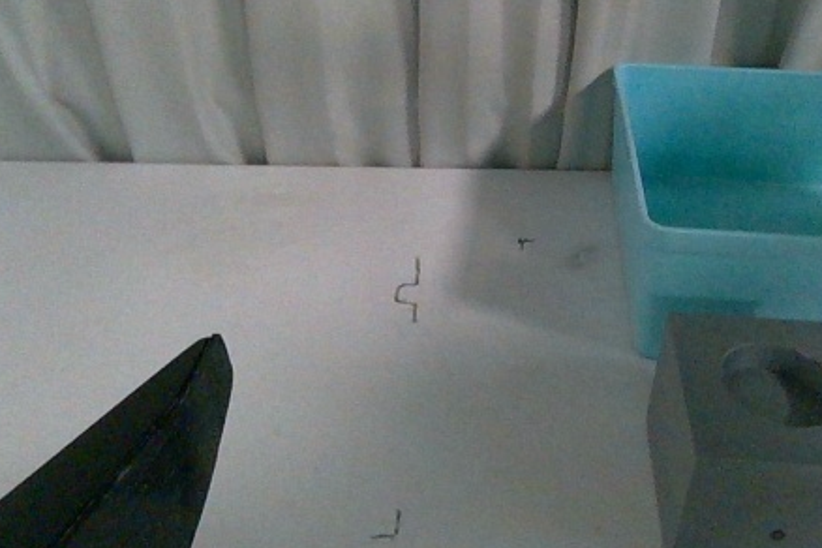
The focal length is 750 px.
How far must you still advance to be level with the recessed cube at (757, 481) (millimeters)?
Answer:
Approximately 127 mm.
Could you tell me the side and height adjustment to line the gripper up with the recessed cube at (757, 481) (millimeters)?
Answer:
Move 118 mm right and 188 mm down.
